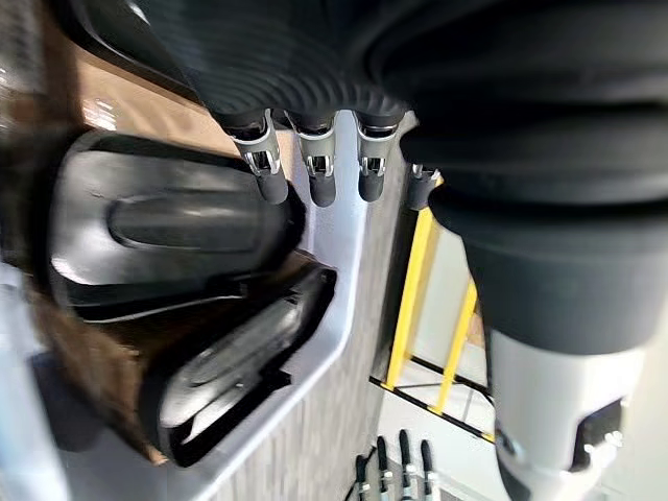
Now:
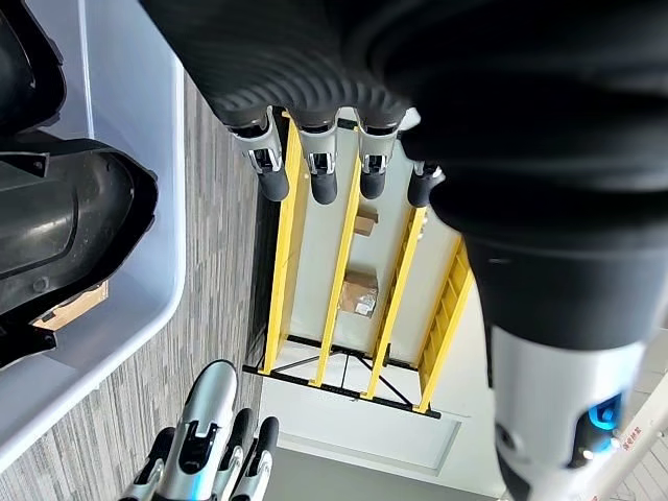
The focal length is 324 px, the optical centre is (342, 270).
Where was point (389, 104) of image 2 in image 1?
on the gripper
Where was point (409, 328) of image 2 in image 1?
hidden
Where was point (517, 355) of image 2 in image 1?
on the gripper
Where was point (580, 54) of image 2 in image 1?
on the gripper
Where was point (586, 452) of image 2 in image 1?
on the gripper
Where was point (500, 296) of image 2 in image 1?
on the gripper
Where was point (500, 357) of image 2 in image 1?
on the gripper
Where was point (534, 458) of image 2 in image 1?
on the gripper
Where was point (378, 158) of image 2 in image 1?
on the gripper
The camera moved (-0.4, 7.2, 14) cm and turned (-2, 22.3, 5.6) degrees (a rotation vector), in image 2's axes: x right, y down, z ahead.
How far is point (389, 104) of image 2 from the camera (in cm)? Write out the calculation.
Same point in image 1: it moves with the camera, so can't triangulate
Estimated depth: about 9.2 cm
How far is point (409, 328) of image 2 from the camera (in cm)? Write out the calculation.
Same point in image 1: hidden, so can't triangulate
Estimated depth: about 197.6 cm
